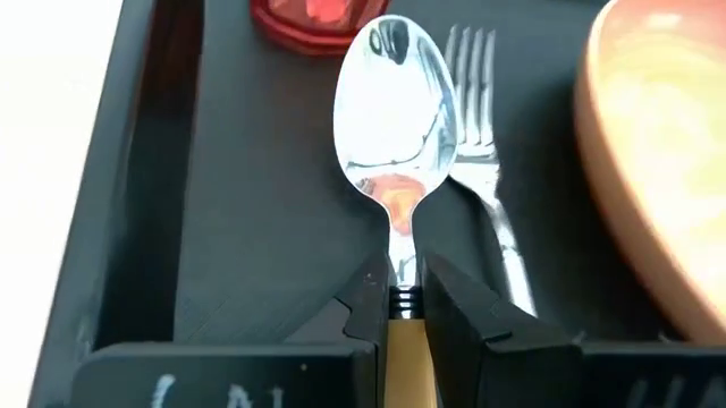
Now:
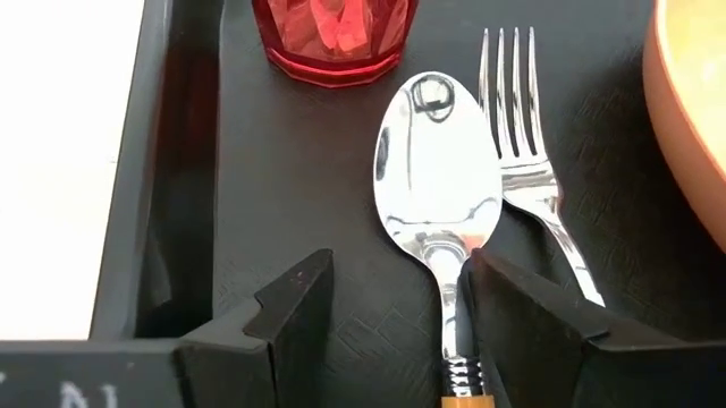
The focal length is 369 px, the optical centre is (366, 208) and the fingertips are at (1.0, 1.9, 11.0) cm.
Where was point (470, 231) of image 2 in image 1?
[422, 177]
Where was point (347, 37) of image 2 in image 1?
[328, 9]
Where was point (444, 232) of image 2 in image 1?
[397, 176]
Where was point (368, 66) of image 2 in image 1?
[343, 37]
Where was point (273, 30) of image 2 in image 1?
out of view
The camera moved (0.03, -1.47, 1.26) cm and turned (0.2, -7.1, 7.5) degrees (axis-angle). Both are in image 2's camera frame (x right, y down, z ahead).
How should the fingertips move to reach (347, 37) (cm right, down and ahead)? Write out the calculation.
In image 1: (328, 9)
Lens distortion: small, but the shift is too small to rely on once the turn is undone
Estimated depth ~ 13.2 cm
Right of the camera = (x - centre x) * depth / focal length = (347 - 366) * 13.2 / 369 = -0.7 cm
Down from the camera = (y - centre y) * depth / focal length = (37 - 208) * 13.2 / 369 = -6.1 cm
Offset = (right, down, depth) - fingertips = (-0.7, -6.1, 13.2) - (1.0, 1.9, 11.0) = (-1.7, -8.0, 2.2) cm
Would the fingertips close on that exact spot? no
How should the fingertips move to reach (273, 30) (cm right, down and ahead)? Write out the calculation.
In image 1: out of view, so can't triangulate
Estimated depth ~ 13.4 cm
Right of the camera = (x - centre x) * depth / focal length = (273 - 366) * 13.4 / 369 = -3.4 cm
Down from the camera = (y - centre y) * depth / focal length = (30 - 208) * 13.4 / 369 = -6.5 cm
Offset = (right, down, depth) - fingertips = (-3.4, -6.5, 13.4) - (1.0, 1.9, 11.0) = (-4.4, -8.4, 2.4) cm
Would the fingertips close on that exact spot? no
